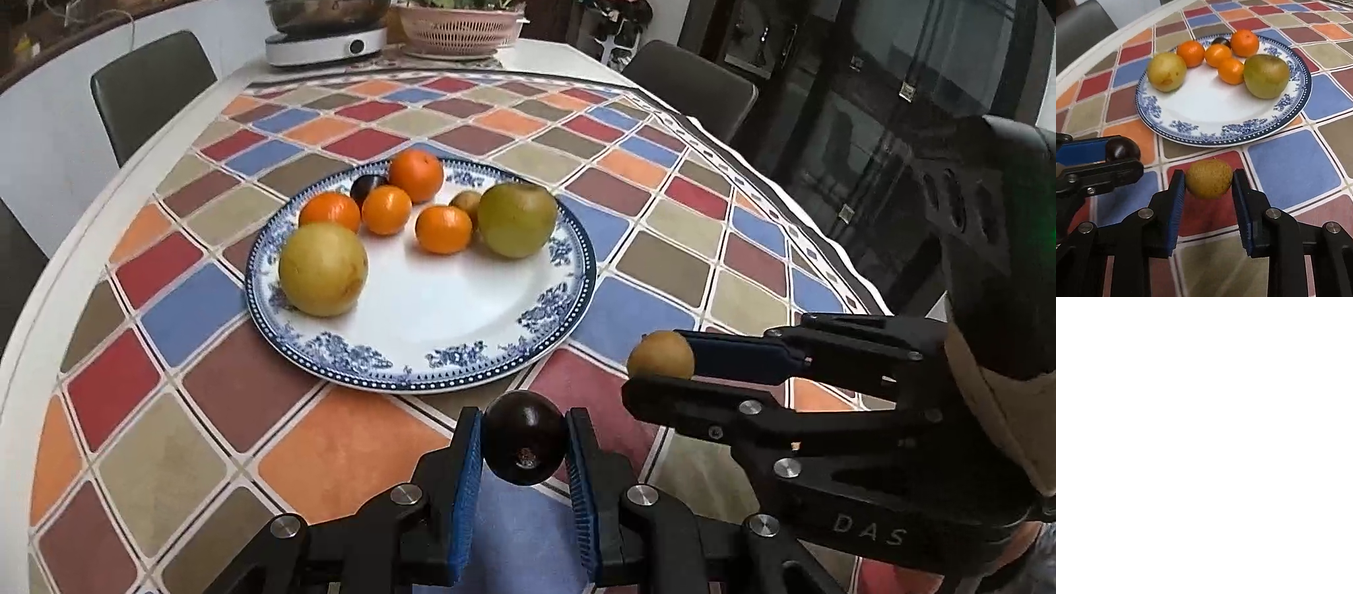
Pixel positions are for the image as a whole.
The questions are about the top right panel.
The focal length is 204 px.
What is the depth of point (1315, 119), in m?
0.19
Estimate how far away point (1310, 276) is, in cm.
9.3
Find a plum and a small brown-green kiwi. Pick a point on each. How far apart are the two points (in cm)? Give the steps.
Plum: pixel (1121, 150), depth ~ 12.6 cm
Small brown-green kiwi: pixel (1210, 179), depth ~ 10.1 cm
Gap in the image plane ~ 5.9 cm
Depth gap = 12.6 - 10.1 = 2.5 cm
Total distance = sqrt(gap in the image plane**2 + depth gap**2) = sqrt(5.9**2 + 2.5**2) = 6.4 cm
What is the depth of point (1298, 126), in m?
0.19
